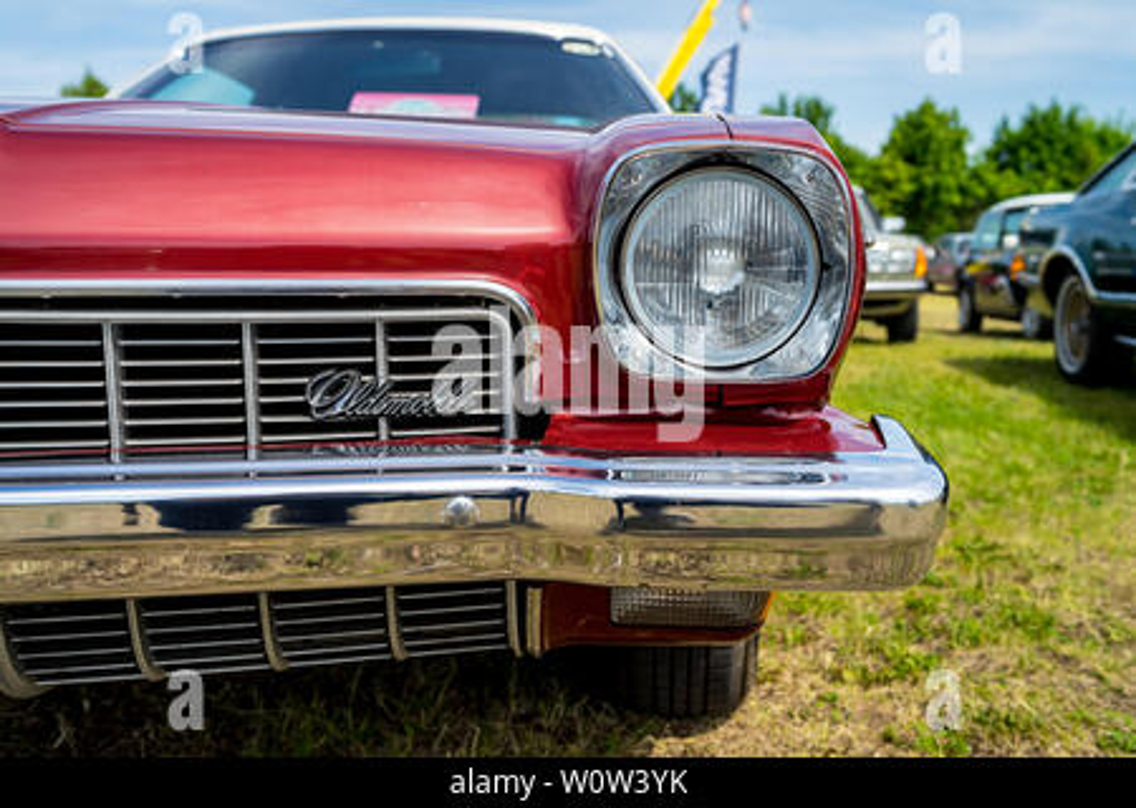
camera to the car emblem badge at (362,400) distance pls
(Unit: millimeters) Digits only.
1160
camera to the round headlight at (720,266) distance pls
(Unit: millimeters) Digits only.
1189
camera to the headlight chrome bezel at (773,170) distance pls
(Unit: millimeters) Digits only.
1179
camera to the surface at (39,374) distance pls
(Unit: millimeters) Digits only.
1149
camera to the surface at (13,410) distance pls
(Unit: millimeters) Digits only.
1150
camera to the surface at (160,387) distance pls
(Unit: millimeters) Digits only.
1156
